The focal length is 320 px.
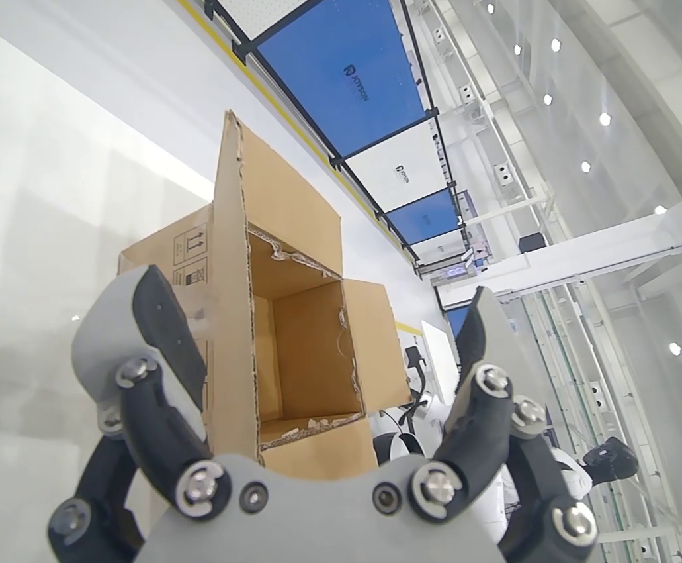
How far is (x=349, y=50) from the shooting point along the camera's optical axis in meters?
2.224

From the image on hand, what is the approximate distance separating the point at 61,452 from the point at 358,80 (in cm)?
285.1

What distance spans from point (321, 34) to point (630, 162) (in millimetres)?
5124

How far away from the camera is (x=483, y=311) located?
10.9 cm

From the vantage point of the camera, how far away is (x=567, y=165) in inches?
222.56

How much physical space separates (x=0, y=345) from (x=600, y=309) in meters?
7.384

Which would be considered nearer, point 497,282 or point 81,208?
point 81,208

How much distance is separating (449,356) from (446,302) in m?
4.286

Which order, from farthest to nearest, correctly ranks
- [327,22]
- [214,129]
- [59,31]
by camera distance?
[327,22]
[214,129]
[59,31]

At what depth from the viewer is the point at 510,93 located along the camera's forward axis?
5854mm

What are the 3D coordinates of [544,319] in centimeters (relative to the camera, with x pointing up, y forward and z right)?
(-75.5, 643.1, 403.0)

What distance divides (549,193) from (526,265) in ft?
5.202

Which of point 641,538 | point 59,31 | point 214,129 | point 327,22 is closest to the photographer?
point 59,31

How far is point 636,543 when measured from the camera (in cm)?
517.3

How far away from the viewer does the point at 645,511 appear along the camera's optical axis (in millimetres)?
5238

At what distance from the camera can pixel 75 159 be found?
34.1 cm

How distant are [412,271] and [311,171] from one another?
327.7 cm

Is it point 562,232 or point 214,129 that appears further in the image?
point 562,232

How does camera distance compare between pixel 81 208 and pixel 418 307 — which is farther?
pixel 418 307

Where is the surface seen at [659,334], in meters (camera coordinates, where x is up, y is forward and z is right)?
(-0.886, 5.231, 5.316)

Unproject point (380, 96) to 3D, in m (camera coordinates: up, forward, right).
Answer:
(1.564, 2.633, 0.335)

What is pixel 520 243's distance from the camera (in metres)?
5.751

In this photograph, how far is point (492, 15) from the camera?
5477 mm
